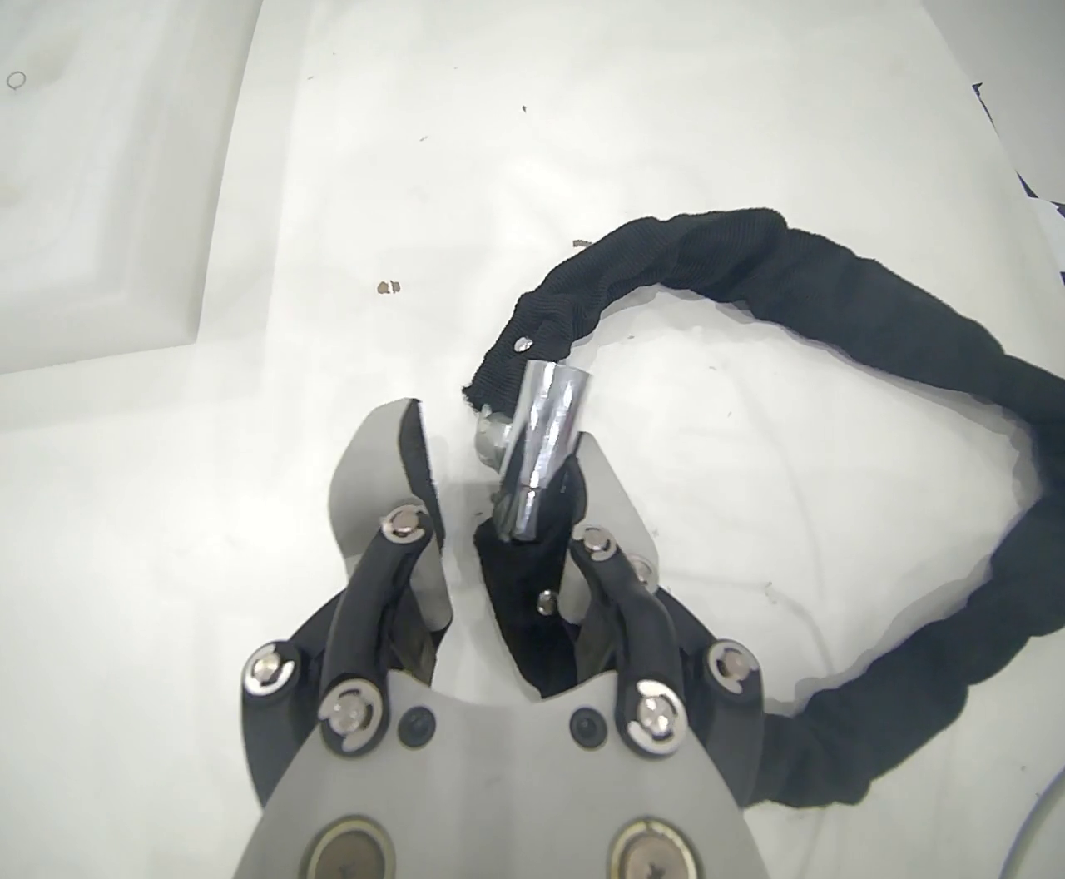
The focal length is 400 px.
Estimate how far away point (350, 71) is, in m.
0.169
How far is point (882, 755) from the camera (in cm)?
9.7
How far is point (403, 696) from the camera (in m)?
0.061
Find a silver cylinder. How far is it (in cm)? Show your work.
Pixel: (542, 438)
Endpoints: (517, 539), (560, 365)
Apparent size = √((560 - 517)² + (539 - 365)²) = 179 px
True size ≈ 4.8 cm
Depth = focal length · true size / apparent size = 400 · 4.8 / 179 = 10.7 cm
